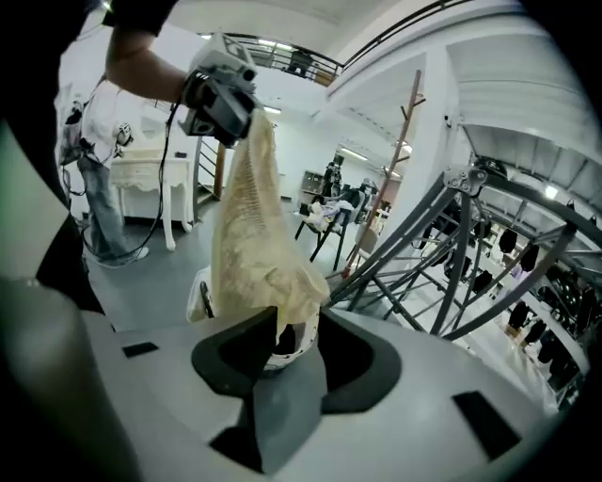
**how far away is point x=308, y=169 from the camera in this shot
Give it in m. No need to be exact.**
Somewhere near 4.2 meters.

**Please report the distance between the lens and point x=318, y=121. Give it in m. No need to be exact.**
3.4 meters.

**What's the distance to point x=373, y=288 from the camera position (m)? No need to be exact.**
I'd estimate 1.2 meters.

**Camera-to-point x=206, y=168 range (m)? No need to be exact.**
It's 2.6 meters away.

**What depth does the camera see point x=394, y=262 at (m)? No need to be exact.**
1.0 meters from the camera.

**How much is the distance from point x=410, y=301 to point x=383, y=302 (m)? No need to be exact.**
I'd say 0.5 meters.

